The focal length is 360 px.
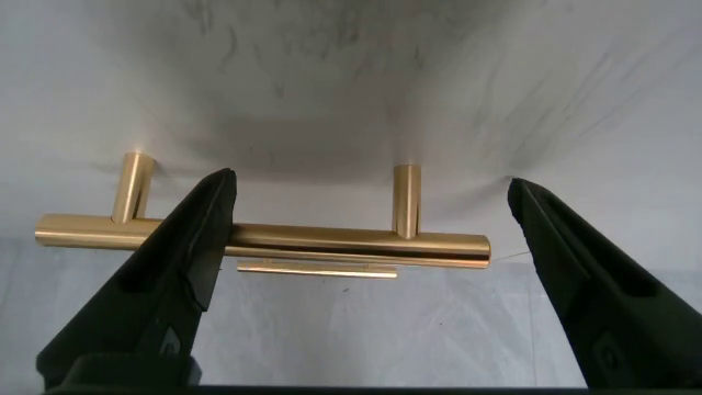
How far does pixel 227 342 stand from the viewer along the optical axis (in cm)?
48.6

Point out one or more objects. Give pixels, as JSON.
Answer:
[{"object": "drawer handle", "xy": [263, 235]}]

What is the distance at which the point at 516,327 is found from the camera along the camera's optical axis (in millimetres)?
473

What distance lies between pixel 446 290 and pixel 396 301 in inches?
2.76

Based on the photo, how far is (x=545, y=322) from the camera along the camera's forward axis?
1.554 ft

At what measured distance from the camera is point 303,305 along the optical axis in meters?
0.49

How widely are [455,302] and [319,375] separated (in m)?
0.20

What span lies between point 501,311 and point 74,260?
608mm

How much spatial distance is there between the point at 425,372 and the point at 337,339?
4.74 inches

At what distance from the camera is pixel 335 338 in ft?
1.58

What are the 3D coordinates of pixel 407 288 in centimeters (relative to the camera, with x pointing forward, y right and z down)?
(49.2, 7.9, 12.5)

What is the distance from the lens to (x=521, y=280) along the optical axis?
1.605 feet

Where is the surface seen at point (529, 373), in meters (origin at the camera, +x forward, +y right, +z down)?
(0.455, 0.229, 0.225)

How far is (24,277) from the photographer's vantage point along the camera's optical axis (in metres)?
0.52

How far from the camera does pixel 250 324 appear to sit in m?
0.49
